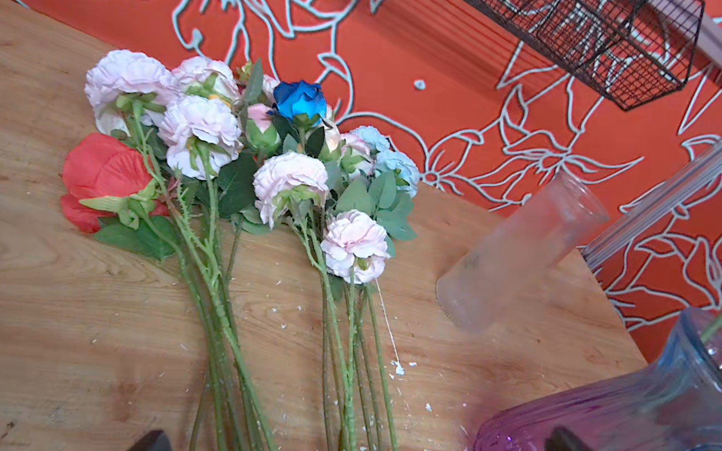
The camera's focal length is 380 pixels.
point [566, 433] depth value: 8.9 cm
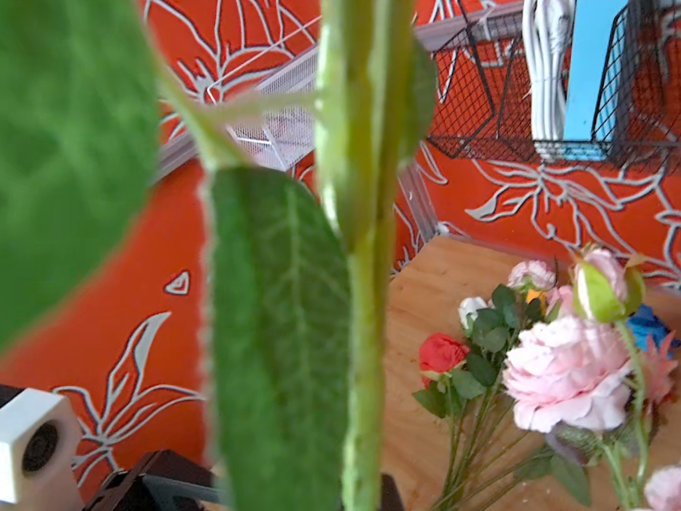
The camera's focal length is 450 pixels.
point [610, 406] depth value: 19.6 cm
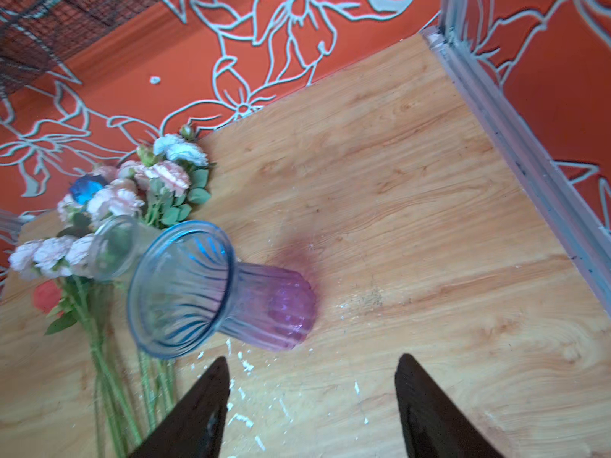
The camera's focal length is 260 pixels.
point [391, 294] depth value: 35.3 cm
